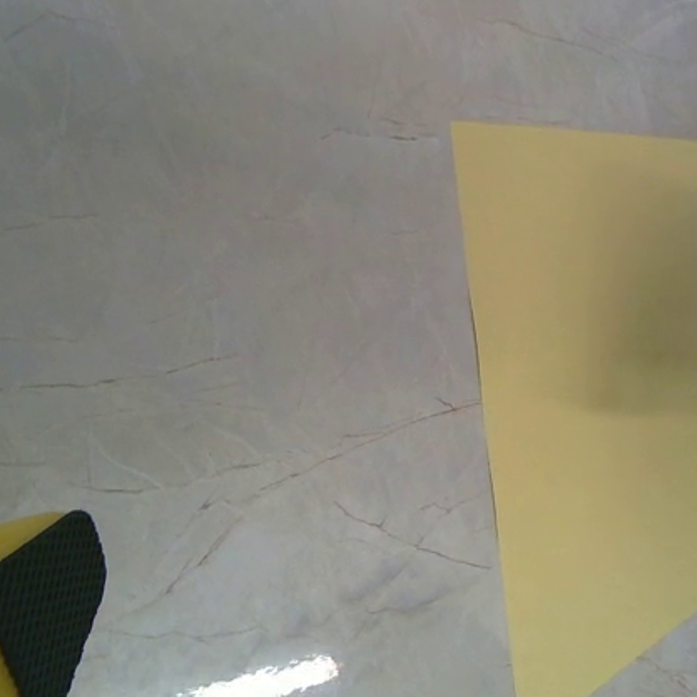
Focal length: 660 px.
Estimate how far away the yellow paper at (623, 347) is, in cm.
25.4
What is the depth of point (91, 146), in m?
0.137
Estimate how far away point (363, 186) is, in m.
0.179
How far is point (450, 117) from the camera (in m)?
0.200
